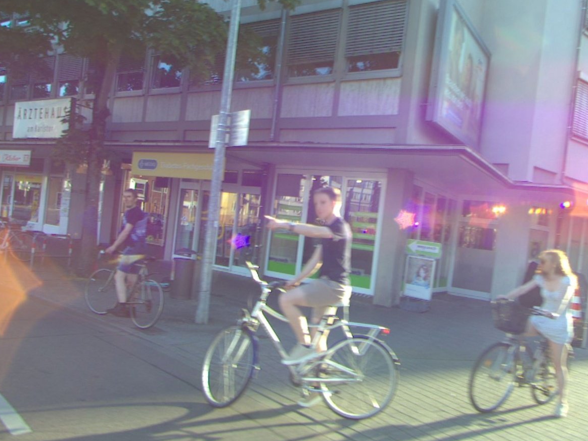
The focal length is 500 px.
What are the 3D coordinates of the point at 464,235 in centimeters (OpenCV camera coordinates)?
(517, 43, 1495)

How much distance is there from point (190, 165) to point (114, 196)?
6.13m

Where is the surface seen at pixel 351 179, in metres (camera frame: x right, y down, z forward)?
(1.38, -0.93, 12.00)

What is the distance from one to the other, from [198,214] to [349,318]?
435 inches

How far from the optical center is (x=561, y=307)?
478 centimetres

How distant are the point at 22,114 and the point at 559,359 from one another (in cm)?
1784

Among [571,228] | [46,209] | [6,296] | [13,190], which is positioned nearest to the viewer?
[6,296]

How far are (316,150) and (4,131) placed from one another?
16942 mm

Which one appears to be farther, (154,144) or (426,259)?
(154,144)

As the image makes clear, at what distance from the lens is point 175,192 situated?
1539 centimetres

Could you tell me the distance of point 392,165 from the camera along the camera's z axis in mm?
10509

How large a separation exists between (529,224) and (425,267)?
4.84 meters

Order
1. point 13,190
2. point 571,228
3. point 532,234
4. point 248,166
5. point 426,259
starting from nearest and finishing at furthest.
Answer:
point 426,259
point 248,166
point 532,234
point 571,228
point 13,190

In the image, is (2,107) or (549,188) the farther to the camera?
(2,107)

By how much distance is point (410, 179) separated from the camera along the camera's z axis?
11.4 metres

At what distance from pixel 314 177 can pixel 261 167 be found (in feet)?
5.72

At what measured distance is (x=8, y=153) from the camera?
18.0 meters

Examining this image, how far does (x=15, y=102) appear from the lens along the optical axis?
2112cm

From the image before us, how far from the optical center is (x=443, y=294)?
48.0 ft

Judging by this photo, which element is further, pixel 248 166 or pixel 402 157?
pixel 248 166

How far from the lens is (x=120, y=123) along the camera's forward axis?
1714 cm

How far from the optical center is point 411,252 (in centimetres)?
1131

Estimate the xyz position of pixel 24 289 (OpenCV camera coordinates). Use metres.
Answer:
(-4.91, 1.20, 9.16)
